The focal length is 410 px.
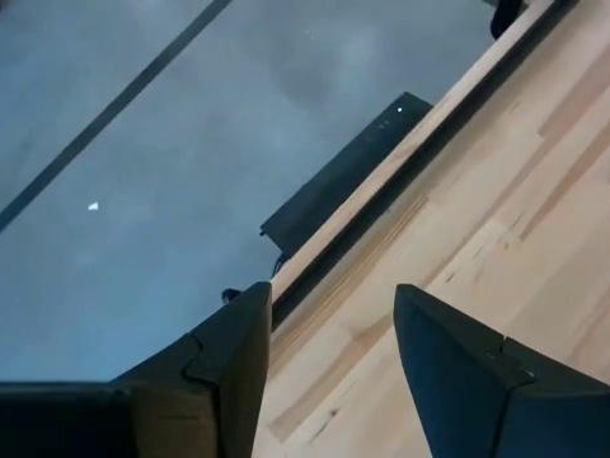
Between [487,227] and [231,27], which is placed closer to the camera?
[487,227]

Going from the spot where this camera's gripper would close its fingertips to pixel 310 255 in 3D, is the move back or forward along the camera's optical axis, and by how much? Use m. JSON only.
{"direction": "forward", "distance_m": 0.385}

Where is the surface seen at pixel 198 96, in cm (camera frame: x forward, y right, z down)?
(164.6, -42.5, -53.1)

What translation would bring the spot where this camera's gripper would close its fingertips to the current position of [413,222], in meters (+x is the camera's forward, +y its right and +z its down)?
(0.386, 0.121, -0.028)

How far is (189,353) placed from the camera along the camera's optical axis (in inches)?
2.66

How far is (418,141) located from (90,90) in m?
1.707

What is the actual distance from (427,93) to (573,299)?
118.4 cm

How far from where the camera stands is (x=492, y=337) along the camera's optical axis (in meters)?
0.075

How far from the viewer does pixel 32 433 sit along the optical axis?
0.115 ft

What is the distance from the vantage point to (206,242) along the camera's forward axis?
4.828ft

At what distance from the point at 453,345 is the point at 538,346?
0.436 metres

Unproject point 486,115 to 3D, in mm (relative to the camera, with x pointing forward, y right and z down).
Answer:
(515, 226, -142)

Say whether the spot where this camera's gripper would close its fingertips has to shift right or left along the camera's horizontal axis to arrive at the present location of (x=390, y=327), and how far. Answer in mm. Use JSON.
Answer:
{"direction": "right", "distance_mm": 88}

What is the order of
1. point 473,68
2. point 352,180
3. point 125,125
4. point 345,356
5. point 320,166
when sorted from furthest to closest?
1. point 125,125
2. point 320,166
3. point 352,180
4. point 473,68
5. point 345,356

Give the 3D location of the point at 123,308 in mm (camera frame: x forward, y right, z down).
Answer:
(1459, -647, 284)

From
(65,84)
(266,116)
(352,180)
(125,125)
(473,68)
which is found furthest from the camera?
(65,84)

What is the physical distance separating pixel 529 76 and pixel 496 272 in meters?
0.256

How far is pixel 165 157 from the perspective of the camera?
1.597m

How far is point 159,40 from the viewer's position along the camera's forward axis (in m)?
1.763

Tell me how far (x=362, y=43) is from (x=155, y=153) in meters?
0.907

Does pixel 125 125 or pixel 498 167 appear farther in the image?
pixel 125 125

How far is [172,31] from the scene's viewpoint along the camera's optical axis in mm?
1765

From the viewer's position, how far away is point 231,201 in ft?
4.911

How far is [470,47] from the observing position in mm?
1493

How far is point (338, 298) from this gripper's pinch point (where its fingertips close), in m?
0.384

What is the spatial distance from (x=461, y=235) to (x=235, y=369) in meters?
0.458

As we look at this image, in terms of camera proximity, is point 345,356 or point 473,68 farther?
point 473,68
